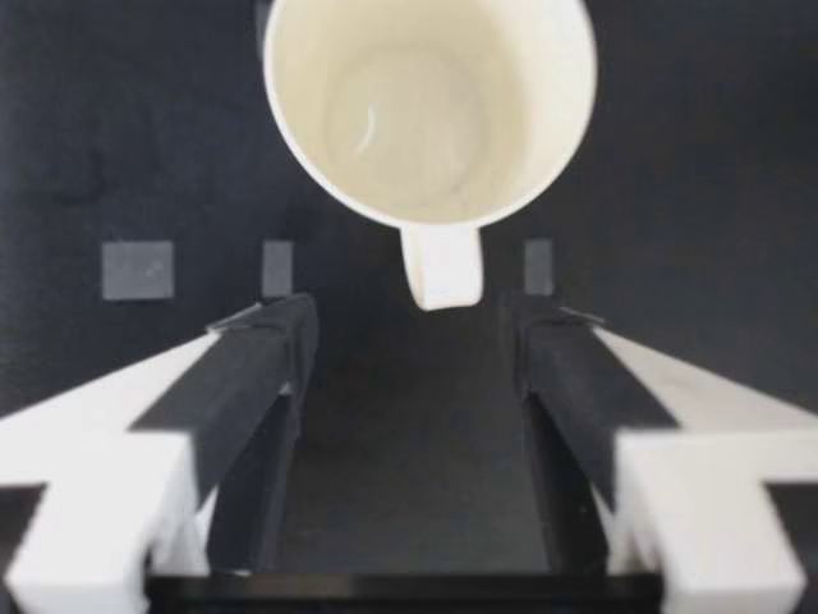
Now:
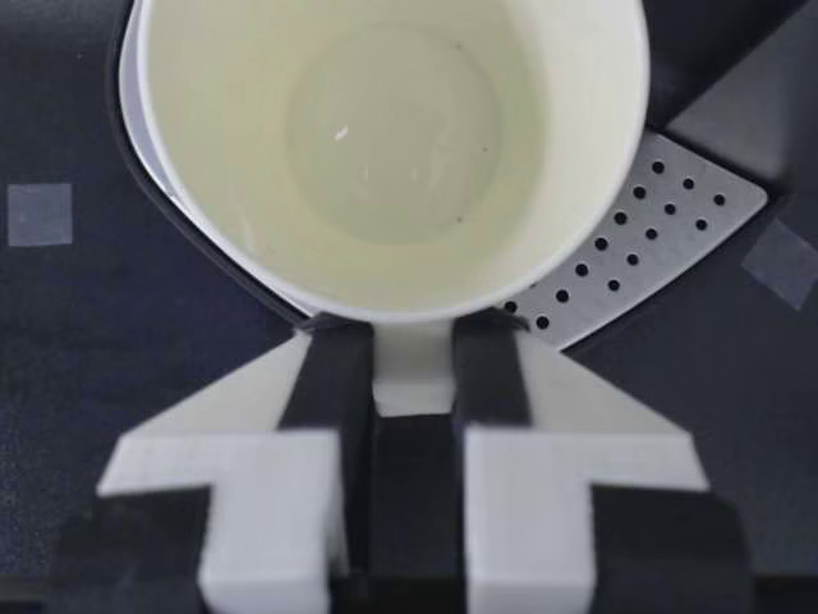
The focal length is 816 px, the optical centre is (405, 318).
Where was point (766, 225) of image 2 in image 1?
out of view
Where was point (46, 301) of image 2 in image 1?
out of view
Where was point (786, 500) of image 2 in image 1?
[775, 37]
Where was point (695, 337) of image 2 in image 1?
out of view
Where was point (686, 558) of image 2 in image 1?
on the gripper
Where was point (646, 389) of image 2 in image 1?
out of view
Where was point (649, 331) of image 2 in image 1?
out of view
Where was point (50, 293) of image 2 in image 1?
out of view
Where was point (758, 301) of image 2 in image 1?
out of view
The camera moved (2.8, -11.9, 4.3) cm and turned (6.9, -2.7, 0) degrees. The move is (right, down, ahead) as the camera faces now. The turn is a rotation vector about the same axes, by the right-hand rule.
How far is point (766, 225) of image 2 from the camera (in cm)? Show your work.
Match in image 1: out of view, so can't triangulate
Estimated depth ≈ 24.5 cm
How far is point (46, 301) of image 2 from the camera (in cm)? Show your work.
Match in image 1: out of view, so can't triangulate
Estimated depth ≈ 23.9 cm
